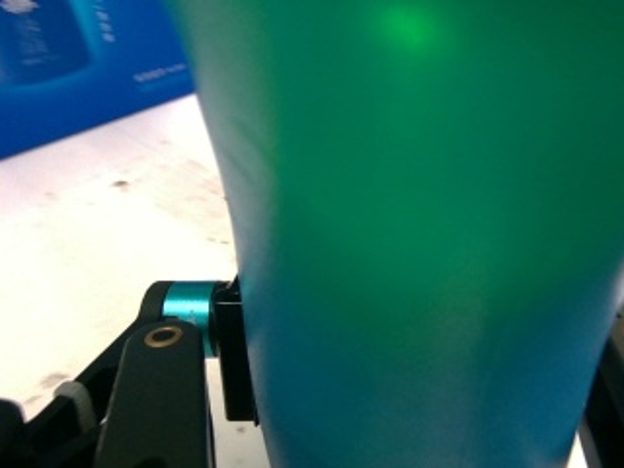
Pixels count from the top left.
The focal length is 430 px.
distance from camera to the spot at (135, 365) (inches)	2.6
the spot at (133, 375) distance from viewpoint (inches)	2.5
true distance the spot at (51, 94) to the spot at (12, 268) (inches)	5.7
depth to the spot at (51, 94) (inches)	12.3
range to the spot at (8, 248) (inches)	9.7
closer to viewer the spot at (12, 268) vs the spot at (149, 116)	spot at (12, 268)
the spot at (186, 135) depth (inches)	13.6
